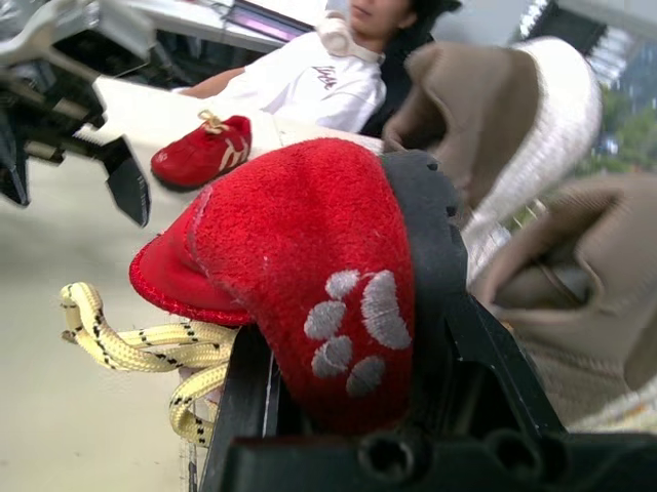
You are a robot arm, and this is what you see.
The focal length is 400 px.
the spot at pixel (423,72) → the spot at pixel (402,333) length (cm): 23.5
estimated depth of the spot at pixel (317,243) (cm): 6.0
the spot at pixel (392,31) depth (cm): 83.3
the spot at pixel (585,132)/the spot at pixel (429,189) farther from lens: spot at pixel (585,132)
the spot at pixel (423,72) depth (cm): 25.3
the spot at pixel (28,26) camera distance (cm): 20.1
